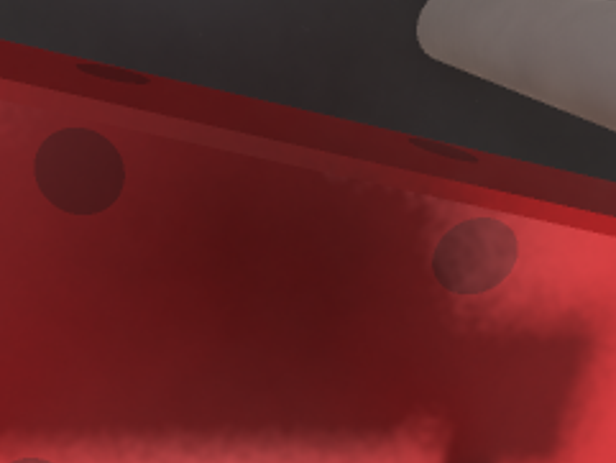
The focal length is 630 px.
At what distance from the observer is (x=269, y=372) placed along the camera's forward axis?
8.7cm

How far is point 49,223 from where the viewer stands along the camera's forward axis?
0.074m

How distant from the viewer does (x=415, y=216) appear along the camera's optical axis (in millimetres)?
82

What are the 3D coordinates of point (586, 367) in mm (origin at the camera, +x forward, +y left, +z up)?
(94, -38, -19)

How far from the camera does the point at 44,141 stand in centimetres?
7.1

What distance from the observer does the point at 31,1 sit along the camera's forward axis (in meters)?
0.780

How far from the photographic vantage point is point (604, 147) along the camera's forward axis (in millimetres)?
981

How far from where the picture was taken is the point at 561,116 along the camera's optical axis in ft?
3.126

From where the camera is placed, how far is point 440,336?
0.292ft

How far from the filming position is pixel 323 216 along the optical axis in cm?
8.0
